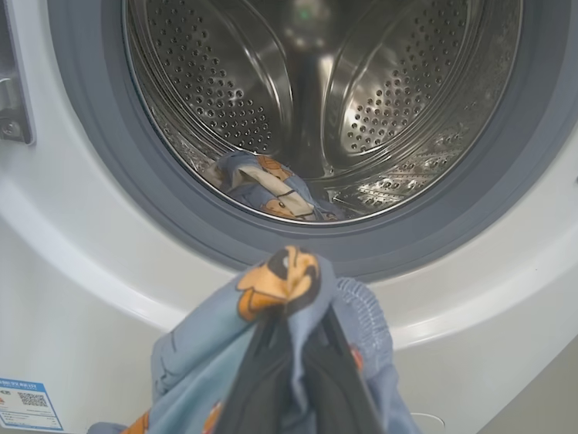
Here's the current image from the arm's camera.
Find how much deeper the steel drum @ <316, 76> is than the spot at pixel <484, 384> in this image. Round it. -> about 6 in
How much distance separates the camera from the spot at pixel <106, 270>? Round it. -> about 12 in
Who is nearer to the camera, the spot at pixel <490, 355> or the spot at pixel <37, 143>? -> the spot at pixel <37, 143>
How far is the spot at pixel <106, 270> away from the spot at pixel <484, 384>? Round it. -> about 15 in
